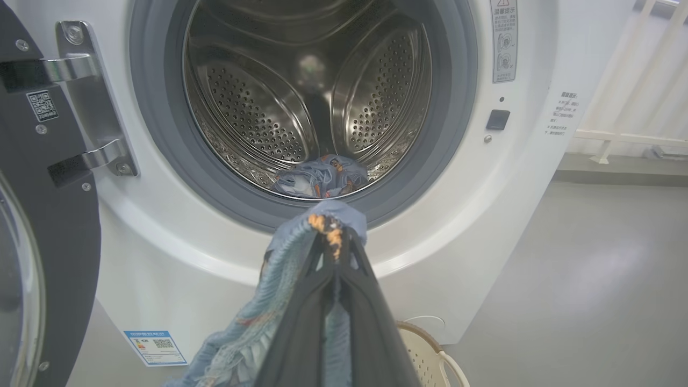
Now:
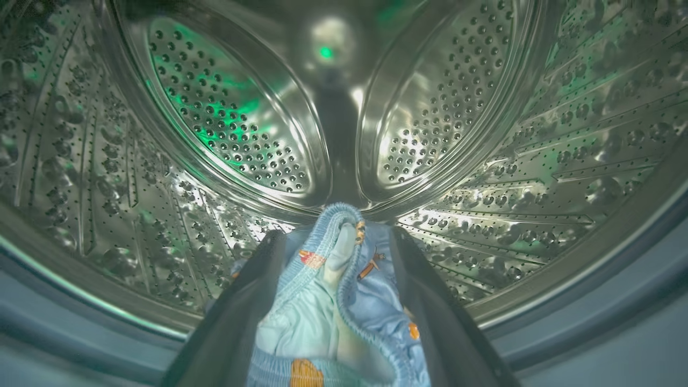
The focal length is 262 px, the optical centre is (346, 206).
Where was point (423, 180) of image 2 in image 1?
[377, 146]
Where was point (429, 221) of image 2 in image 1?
[380, 168]
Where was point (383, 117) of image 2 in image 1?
[344, 107]
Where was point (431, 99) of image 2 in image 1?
[373, 95]
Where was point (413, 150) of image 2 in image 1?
[366, 125]
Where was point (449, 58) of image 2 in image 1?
[379, 70]
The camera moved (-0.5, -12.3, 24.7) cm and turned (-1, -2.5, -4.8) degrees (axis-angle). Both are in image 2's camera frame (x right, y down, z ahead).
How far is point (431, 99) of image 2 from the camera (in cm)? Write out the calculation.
In image 1: (373, 95)
Lens distortion: small
With the camera's turn undone = (373, 95) rotated by (1, 2.5, 4.8) degrees = (394, 92)
Parallax in x = 394 - 431 = -37 px
Pixels from centre = 394 - 346 = 48 px
Depth = (focal length × move right - pixels from centre × move ahead) / parallax = (262 × (-0.5) - 48 × 24.7) / (-37) = (-131 - 1185.6) / (-37) = -1316.6 / (-37) = 35.6 cm
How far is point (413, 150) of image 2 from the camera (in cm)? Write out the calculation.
In image 1: (366, 125)
Lens distortion: small
With the camera's turn undone = (366, 125) rotated by (1, 2.5, 4.8) degrees = (385, 122)
Parallax in x = 385 - 413 = -28 px
Pixels from centre = 385 - 346 = 39 px
Depth = (focal length × move right - pixels from centre × move ahead) / parallax = (262 × (-0.5) - 39 × 24.7) / (-28) = (-131 - 963.3) / (-28) = -1094.3 / (-28) = 39.1 cm
